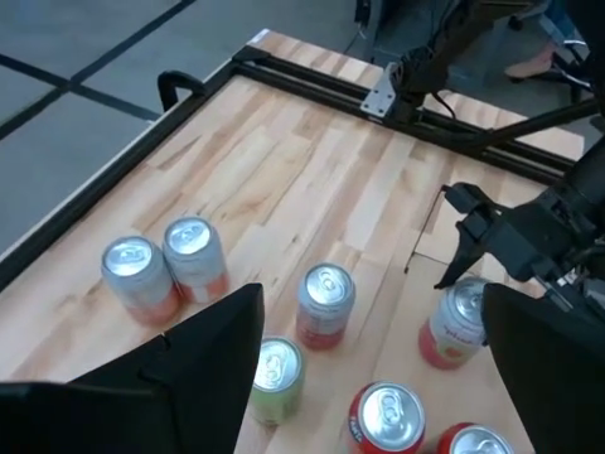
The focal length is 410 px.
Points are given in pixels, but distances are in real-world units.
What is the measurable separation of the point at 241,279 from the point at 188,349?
0.520m

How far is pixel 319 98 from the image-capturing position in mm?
850

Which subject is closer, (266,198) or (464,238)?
(464,238)

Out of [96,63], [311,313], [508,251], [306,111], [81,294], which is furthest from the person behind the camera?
[96,63]

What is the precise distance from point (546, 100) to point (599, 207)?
2.390 meters

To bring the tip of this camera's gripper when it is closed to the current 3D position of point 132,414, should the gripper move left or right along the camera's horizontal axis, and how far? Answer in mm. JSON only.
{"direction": "left", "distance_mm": 40}

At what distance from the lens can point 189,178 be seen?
27.48 inches

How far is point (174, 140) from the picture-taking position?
75.3cm

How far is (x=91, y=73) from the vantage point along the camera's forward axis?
86.88 inches

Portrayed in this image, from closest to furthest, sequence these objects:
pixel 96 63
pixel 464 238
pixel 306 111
pixel 464 238
pixel 306 111
pixel 96 63

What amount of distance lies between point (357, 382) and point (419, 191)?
36.3 cm

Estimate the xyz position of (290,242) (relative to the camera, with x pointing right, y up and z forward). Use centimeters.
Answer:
(-1.7, -2.4, 62.9)

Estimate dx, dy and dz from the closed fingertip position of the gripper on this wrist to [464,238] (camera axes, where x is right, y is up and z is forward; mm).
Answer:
(140, 9, 282)

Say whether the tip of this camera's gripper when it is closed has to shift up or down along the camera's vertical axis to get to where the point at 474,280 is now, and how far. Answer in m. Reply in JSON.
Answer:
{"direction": "down", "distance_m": 0.036}

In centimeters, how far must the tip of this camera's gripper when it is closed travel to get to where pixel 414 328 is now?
42.4

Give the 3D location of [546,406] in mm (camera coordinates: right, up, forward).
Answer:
(48, -35, 75)

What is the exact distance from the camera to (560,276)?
29.5 cm

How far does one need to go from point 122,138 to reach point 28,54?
874 mm

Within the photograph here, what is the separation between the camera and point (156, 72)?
7.444ft

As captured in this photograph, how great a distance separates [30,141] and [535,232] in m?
2.091

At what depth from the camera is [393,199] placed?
27.47 inches

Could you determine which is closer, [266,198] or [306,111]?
[266,198]

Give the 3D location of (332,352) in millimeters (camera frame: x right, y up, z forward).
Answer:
(39, -162, 524)

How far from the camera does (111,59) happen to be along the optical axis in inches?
90.80

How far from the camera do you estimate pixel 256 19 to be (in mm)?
2721

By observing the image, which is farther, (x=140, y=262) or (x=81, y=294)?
(x=81, y=294)

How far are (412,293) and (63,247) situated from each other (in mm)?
488
